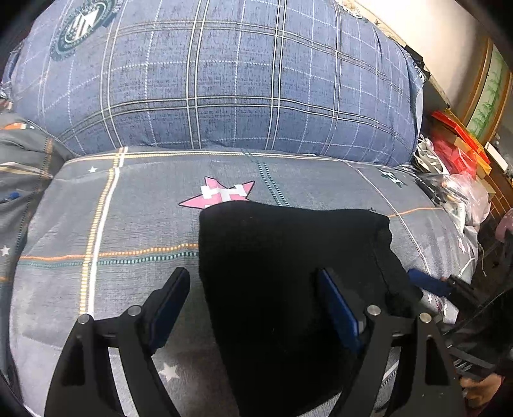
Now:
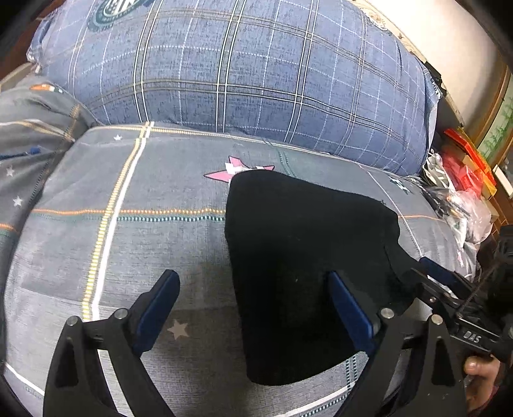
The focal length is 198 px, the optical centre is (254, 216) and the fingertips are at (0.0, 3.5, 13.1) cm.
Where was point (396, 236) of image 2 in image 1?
[387, 242]
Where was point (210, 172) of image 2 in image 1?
[185, 200]
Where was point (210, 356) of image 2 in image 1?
[201, 402]
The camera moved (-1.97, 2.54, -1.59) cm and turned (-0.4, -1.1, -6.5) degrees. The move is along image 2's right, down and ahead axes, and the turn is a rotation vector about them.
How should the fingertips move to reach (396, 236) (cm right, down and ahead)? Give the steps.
Same point in image 1: (387, 242)
Lens distortion: too large to triangulate
Depth by eye: about 19.4 cm
Right of the camera: about 17.2 cm
Down from the camera: about 2.4 cm
Offset = (right, down, depth) - fingertips = (17.2, 2.4, 19.4) - (0.0, 3.5, 13.1) = (17.2, -1.1, 6.3) cm
If I closed now, would that point be between the fingertips? no
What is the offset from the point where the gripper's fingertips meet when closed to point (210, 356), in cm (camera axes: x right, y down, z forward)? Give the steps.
Same point in image 1: (201, 402)
Lens distortion: too large to triangulate
Depth by eye: about 11.9 cm
Right of the camera: about -3.3 cm
Down from the camera: about 10.6 cm
Offset = (right, down, depth) - fingertips = (-3.3, 10.6, 11.9) - (0.0, 3.5, 13.1) = (-3.3, 7.1, -1.2) cm
If I closed now, would that point be between the fingertips? no
